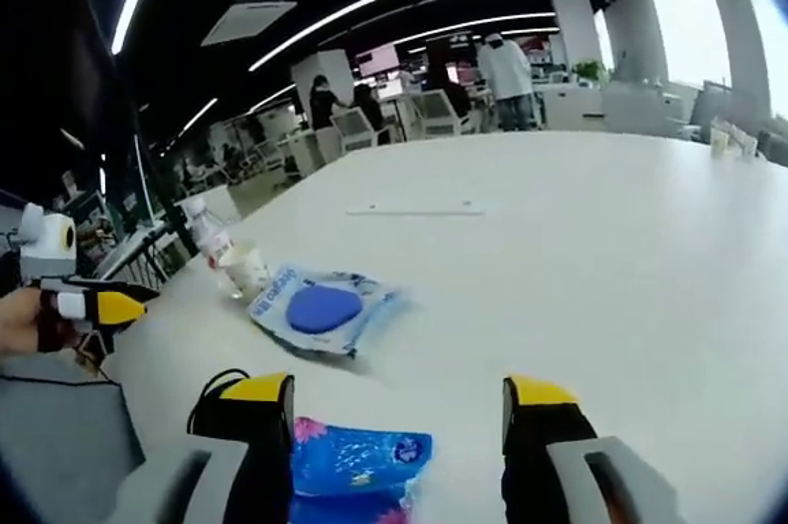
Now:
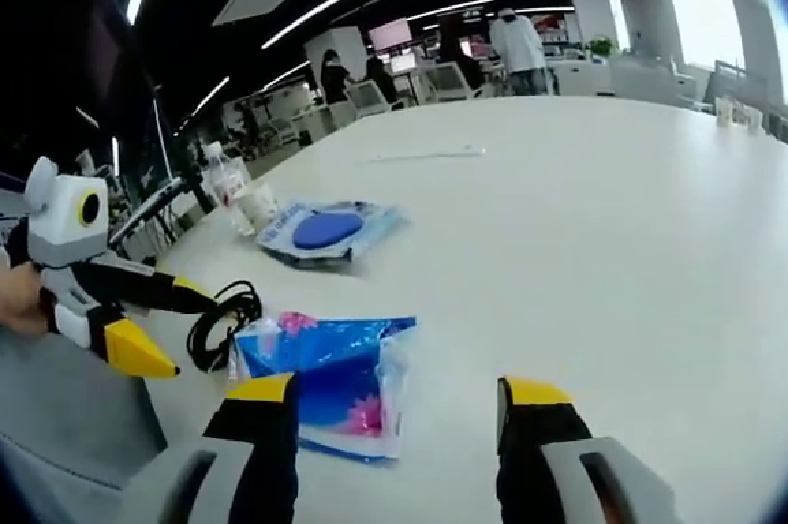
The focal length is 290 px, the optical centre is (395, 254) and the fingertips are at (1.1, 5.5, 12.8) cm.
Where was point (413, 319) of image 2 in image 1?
[429, 438]
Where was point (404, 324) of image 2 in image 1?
[420, 442]
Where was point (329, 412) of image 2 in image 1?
out of view
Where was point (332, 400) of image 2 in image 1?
[355, 516]
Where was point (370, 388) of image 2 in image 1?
[391, 503]
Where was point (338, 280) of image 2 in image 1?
[340, 375]
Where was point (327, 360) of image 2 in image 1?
[349, 490]
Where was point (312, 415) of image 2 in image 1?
out of view
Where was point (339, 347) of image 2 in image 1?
[357, 469]
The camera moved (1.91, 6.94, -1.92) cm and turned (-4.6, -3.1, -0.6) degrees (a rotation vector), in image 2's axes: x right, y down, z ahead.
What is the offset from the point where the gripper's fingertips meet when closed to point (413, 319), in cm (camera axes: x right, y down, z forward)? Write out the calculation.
Same point in image 1: (429, 438)
Lens distortion: too large to triangulate
Estimated depth ≈ 19.9 cm
Right of the camera ≈ 1.3 cm
Down from the camera ≈ 4.6 cm
Offset = (right, down, depth) - fingertips = (1.3, 4.6, 19.9) - (1.1, 5.5, 12.8) = (0.2, -0.9, 7.1) cm
Between the fingers? no
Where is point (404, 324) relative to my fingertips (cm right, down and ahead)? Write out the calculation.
Same point in image 1: (420, 442)
Lens distortion: too large to triangulate
Estimated depth ≈ 20.1 cm
Right of the camera ≈ 0.7 cm
Down from the camera ≈ 5.0 cm
Offset = (right, down, depth) - fingertips = (0.7, 5.0, 20.1) - (1.1, 5.5, 12.8) = (-0.4, -0.5, 7.3) cm
Between the fingers? no
